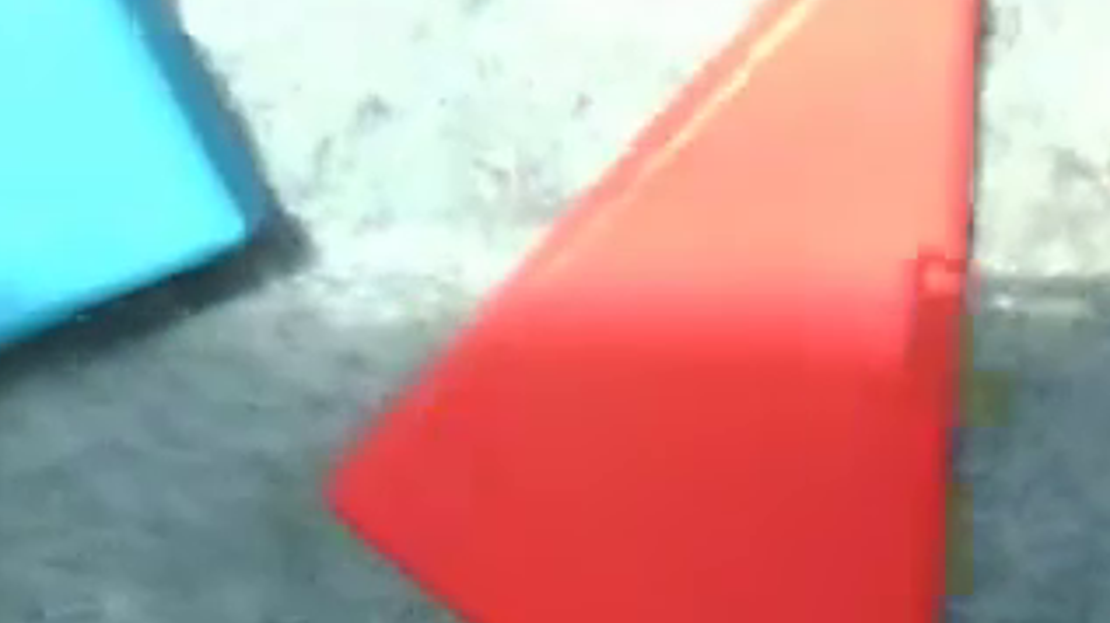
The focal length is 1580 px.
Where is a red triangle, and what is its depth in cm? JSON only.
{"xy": [670, 470], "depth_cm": 12.3}
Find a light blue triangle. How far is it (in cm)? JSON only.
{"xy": [78, 169], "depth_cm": 11.3}
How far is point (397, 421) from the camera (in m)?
0.12
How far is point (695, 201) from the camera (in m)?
0.11
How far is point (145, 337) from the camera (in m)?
0.13
